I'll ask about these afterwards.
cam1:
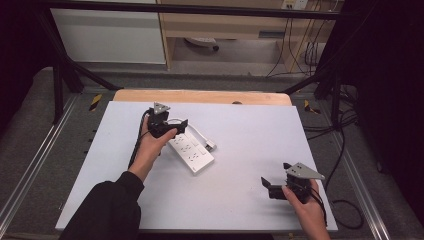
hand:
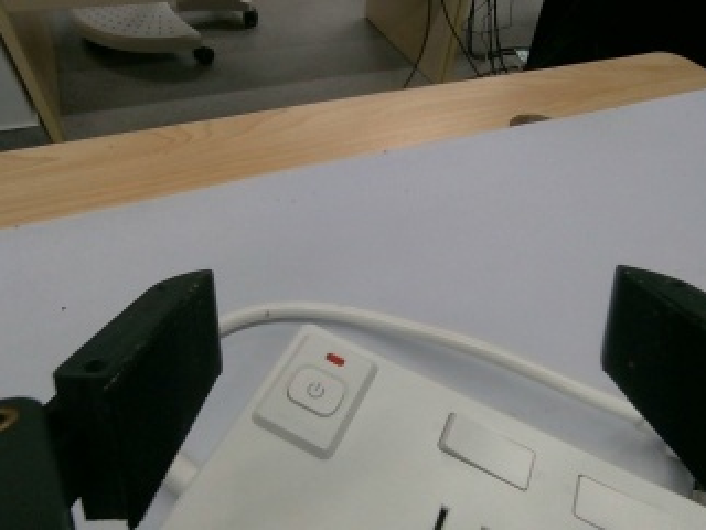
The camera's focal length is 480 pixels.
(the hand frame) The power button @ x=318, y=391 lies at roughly 6.3in from the camera.
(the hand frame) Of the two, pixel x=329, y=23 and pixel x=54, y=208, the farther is pixel x=329, y=23.
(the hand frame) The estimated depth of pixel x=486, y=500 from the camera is 5.7in.
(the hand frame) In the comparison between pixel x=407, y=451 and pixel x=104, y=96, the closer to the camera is pixel x=407, y=451.
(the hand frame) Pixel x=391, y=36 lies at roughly 71.9in from the camera.
